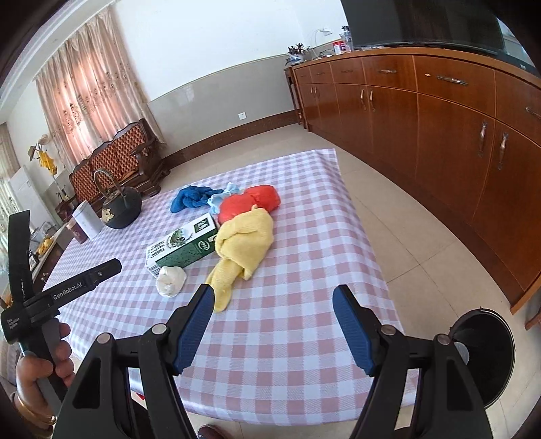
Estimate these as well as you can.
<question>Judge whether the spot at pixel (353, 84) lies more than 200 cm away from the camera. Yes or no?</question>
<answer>No</answer>
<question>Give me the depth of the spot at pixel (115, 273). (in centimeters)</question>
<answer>Around 18.9 cm</answer>
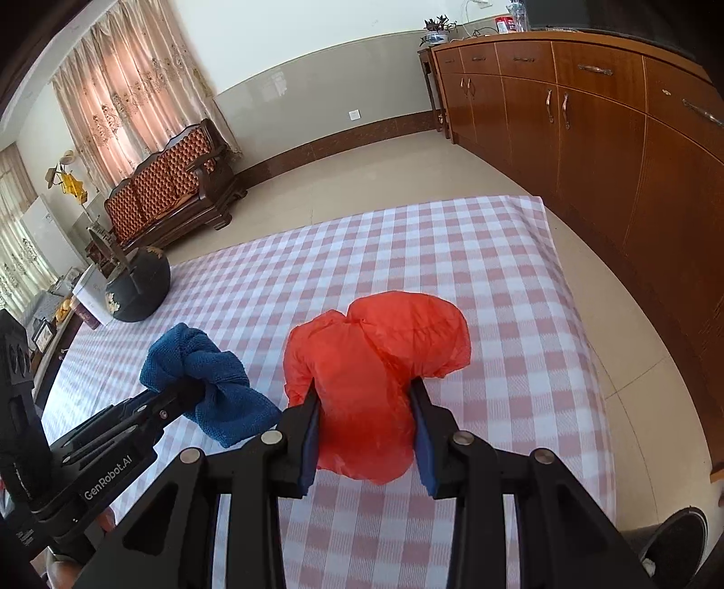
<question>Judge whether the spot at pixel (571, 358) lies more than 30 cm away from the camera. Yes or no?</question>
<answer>No</answer>
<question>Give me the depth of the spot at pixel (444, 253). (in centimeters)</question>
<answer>Around 24.8 cm</answer>
